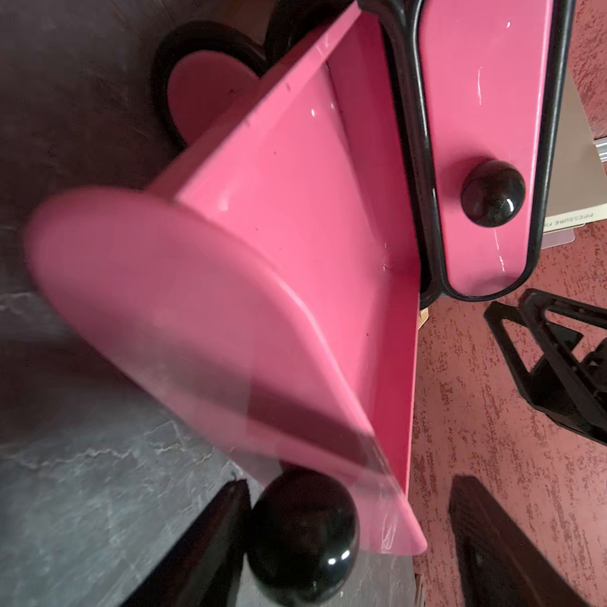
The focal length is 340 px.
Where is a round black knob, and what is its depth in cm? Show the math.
Pixel: (494, 190)
Endpoints: (471, 172), (514, 215)
Size in the image = sqrt((514 - 471)^2 + (215 - 172)^2) = 61 px
True size ≈ 2.9 cm
Depth = focal length * true size / size in the image = 340 * 2.9 / 61 = 16.2 cm
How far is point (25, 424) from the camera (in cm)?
9.6
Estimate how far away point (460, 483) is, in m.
0.09
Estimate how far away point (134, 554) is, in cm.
12.0
